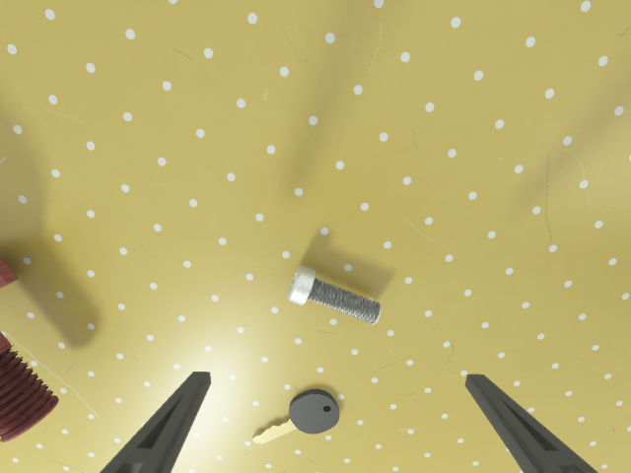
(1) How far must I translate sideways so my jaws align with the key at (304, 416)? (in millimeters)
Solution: 13 mm left
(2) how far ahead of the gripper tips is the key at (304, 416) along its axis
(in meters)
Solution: 0.039 m
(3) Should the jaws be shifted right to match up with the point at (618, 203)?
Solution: yep
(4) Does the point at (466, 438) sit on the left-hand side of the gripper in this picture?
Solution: nope
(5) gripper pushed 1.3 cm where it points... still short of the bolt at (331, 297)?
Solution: yep
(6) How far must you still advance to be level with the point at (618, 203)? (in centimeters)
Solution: 3.8 cm
